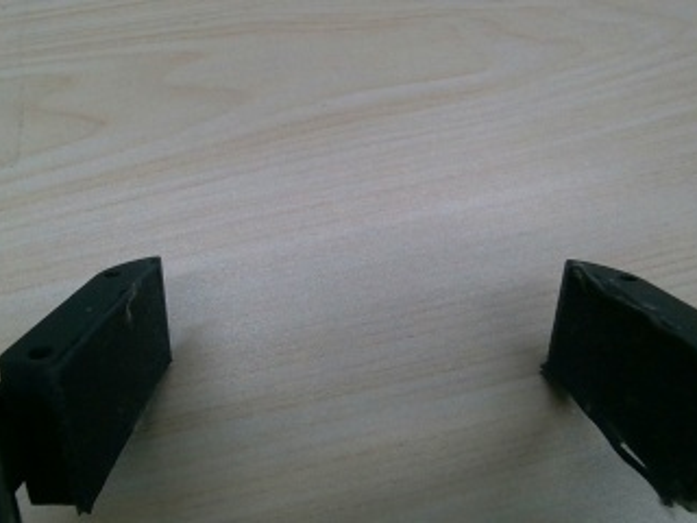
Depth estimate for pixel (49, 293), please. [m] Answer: 0.105 m
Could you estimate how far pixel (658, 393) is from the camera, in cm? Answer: 6.9 cm
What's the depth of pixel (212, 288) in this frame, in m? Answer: 0.107 m
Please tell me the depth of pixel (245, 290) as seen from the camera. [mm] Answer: 107 mm
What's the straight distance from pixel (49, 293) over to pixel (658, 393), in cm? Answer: 11.9 cm
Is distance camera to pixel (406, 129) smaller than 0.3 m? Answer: yes
